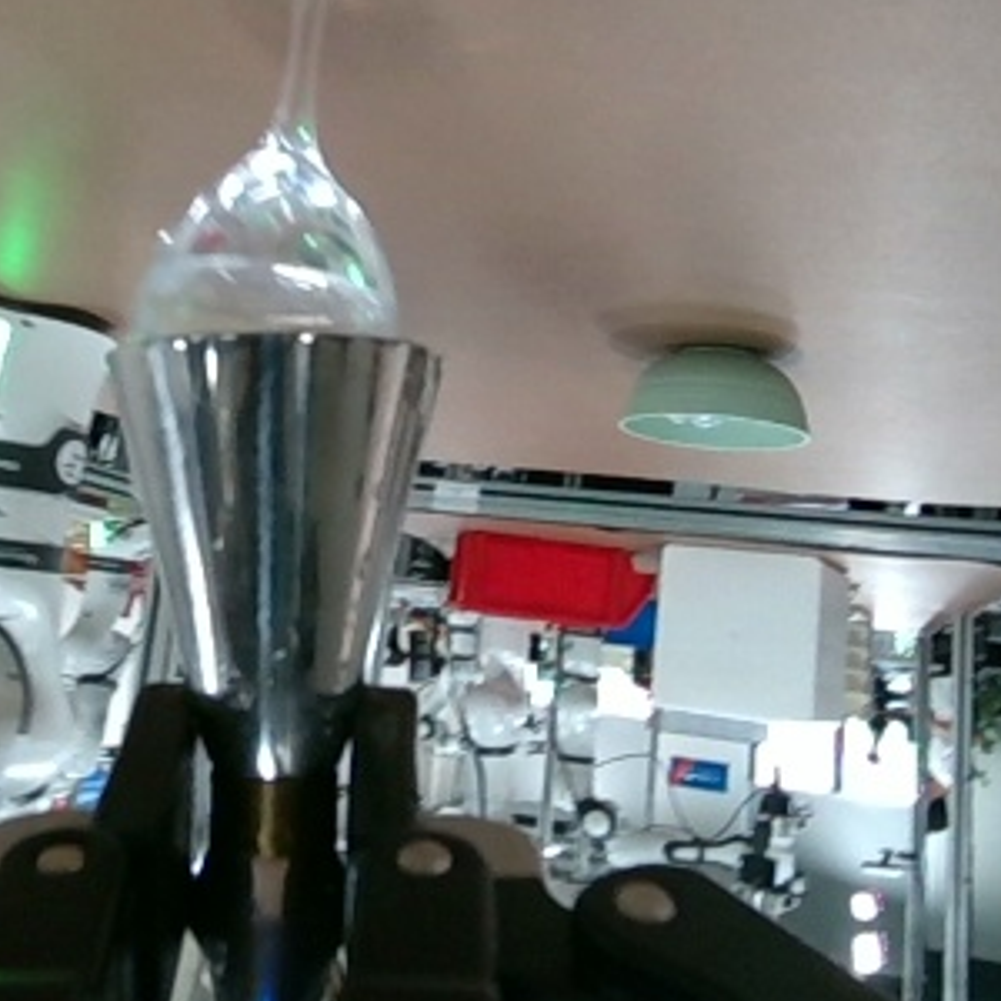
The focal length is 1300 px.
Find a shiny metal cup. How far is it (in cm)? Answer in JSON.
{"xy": [271, 442], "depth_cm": 14.1}
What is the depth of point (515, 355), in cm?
102.2
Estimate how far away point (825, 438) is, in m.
1.213
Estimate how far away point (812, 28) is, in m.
0.459
